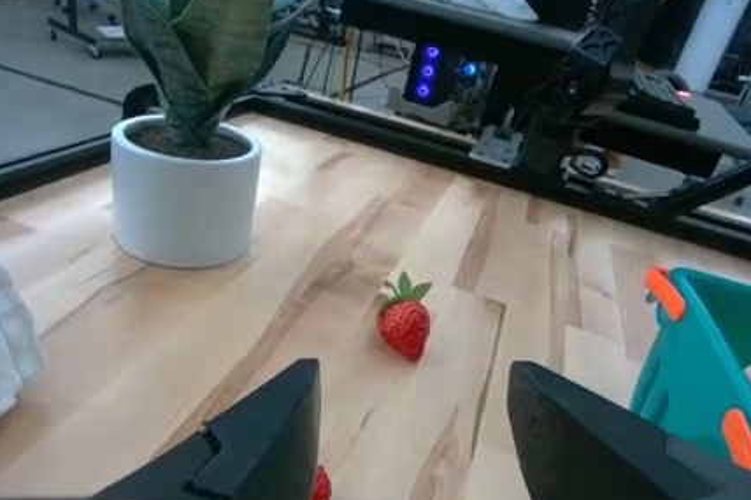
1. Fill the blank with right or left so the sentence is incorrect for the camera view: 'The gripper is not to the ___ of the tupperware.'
left
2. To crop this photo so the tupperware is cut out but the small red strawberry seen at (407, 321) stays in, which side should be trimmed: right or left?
right
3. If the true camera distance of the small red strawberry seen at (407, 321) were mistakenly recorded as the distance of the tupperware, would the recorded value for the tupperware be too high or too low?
too high
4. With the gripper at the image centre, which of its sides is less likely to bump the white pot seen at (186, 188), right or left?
right
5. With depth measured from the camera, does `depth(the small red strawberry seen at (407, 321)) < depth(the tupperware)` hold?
no
